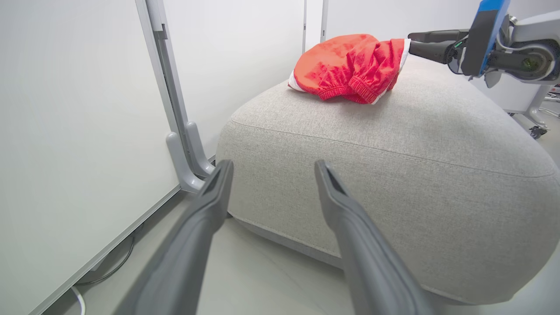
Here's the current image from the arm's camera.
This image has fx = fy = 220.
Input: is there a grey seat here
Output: Yes.
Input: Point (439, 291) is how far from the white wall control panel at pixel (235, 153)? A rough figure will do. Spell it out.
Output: Can't see any white wall control panel.
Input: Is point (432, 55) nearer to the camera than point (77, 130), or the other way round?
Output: Point (432, 55).
